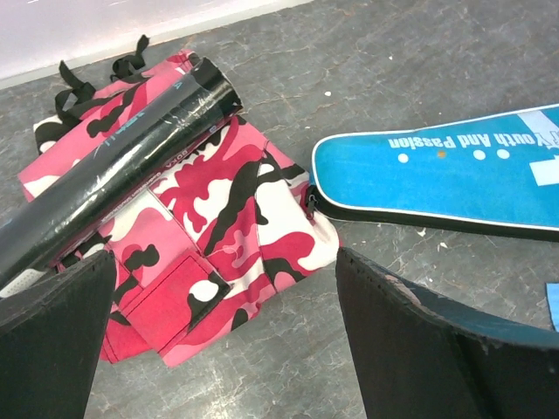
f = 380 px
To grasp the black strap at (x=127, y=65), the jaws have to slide left.
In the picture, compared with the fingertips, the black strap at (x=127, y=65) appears higher.
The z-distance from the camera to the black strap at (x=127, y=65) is 19.5 in.
